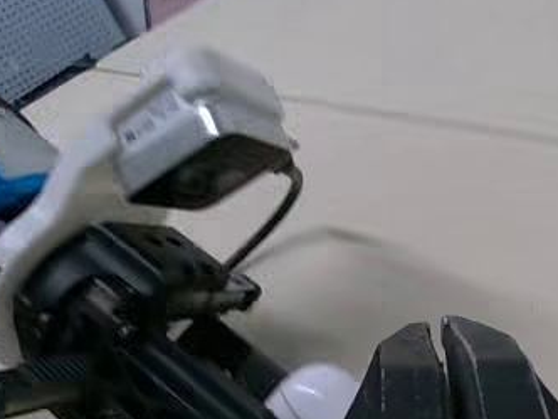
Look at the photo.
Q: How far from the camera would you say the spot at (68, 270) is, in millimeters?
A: About 200 millimeters.
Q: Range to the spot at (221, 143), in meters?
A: It's 0.178 meters away.
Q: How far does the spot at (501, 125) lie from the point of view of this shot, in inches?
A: 13.5 inches.
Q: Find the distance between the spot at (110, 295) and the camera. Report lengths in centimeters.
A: 19.2 centimeters, roughly.
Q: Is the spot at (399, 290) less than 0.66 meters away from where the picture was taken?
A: yes
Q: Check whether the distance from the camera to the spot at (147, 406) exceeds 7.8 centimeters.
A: yes
